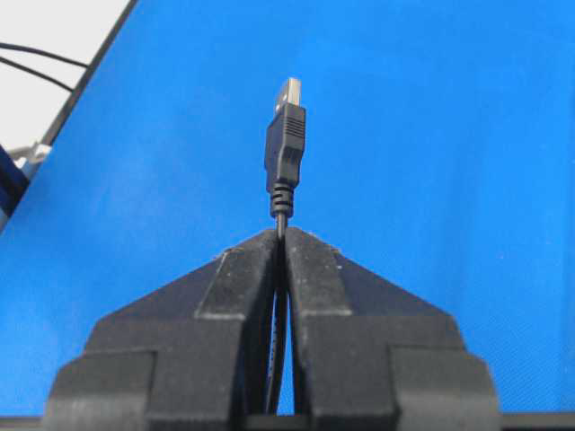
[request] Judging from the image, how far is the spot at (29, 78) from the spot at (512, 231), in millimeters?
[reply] 266 mm
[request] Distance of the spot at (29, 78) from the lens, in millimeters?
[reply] 323 mm
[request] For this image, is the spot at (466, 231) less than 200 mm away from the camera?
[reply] no
